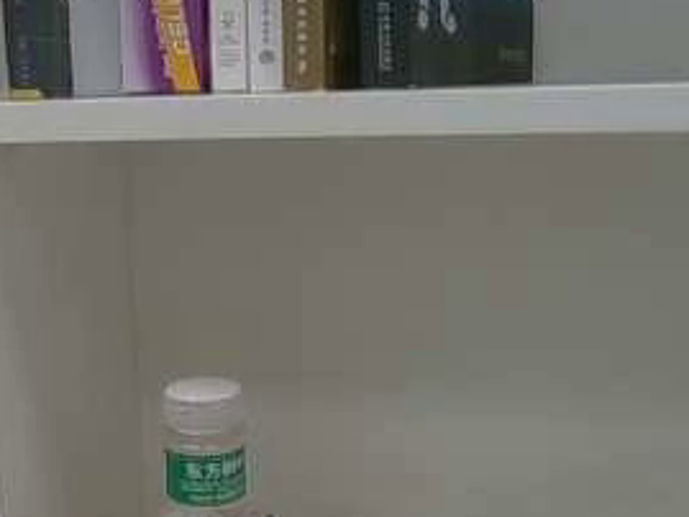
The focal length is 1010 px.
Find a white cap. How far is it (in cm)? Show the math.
Location: (203, 403)
Edges: (165, 408), (242, 408)
Apparent size = 242 − 165 = 77 px
Actual size ≈ 3.8 cm
Distance from the camera = focal length × actual size ÷ apparent size = 1010 × 3.8 ÷ 77 = 49.8 cm
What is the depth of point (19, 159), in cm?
50.9
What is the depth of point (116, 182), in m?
0.66
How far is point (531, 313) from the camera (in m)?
0.65
